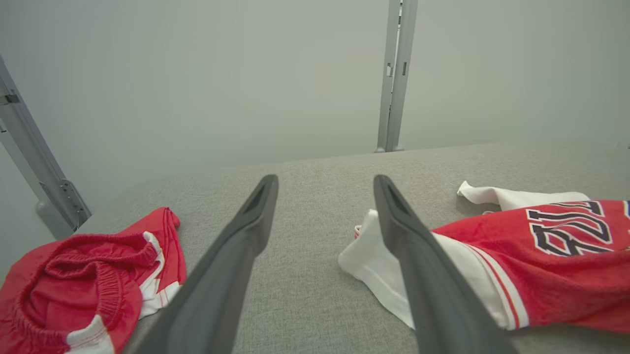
- How far apart, point to point, are the bunched garment at column 84, row 285 and pixel column 207, row 235? It may not be in the frame, in which case answer null.
- approx. 0.115 m
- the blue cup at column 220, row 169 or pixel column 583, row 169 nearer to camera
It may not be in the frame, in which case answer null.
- null
